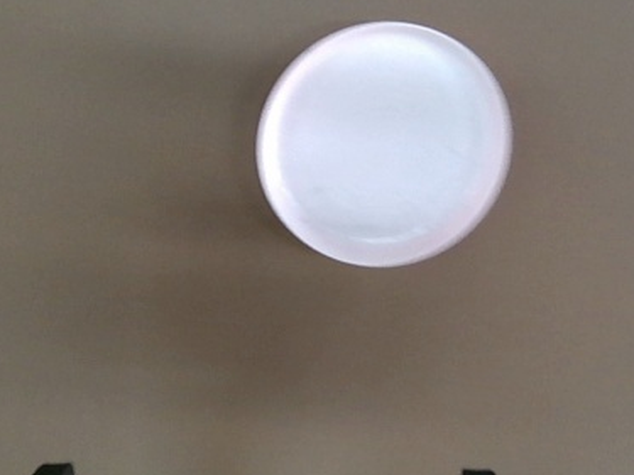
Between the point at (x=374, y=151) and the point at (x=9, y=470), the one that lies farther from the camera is the point at (x=9, y=470).
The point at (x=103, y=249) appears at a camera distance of 518 mm.
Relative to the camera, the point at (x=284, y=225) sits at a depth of 520 mm.
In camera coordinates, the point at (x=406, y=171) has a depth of 508 mm.
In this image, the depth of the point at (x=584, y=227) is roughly 538 mm.
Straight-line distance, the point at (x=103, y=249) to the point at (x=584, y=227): 390 mm.
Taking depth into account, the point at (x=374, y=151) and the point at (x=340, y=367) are 196 mm apart.
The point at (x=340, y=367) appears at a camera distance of 575 mm.
